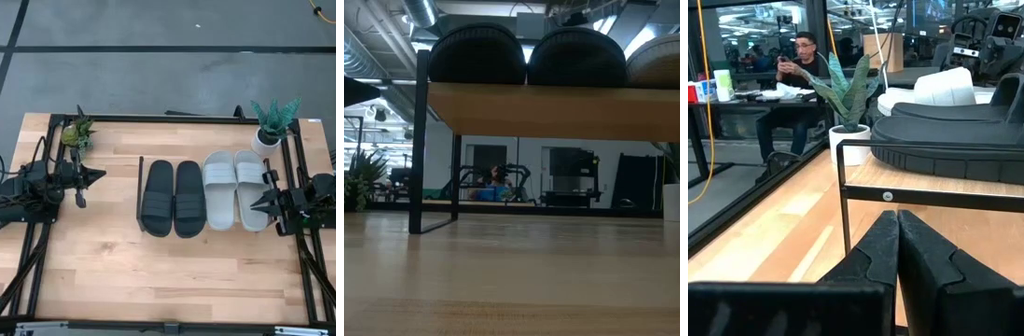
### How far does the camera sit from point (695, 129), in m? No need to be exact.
2.9

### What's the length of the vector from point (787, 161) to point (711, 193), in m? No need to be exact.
2.4

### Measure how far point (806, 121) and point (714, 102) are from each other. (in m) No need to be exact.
0.7

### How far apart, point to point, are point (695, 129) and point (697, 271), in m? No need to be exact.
2.9

